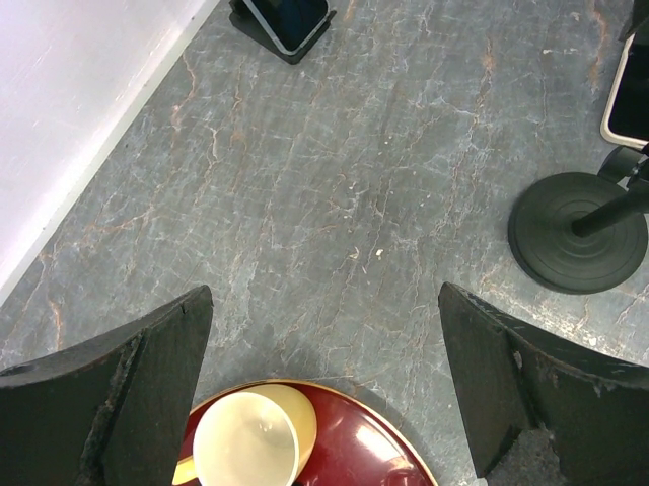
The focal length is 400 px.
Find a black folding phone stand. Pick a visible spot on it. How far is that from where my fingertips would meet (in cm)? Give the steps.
Where the fingertips would meet: at (325, 293), depth ≈ 14.9 cm
Black folding phone stand: at (578, 227), depth ≈ 33.6 cm
Ahead = object depth − fingertip depth = 33.6 − 14.9 = 18.7 cm
Right of the fingertips ≈ 21.3 cm
Down from the fingertips ≈ -3.3 cm
Total distance = √(ahead² + right² + down²) = √(18.7² + 21.3² + (-3.3)²) = 28.5 cm
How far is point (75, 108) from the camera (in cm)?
46.4
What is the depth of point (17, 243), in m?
0.490
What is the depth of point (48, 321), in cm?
46.4
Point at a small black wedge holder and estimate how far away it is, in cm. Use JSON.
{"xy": [244, 20], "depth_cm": 47.6}
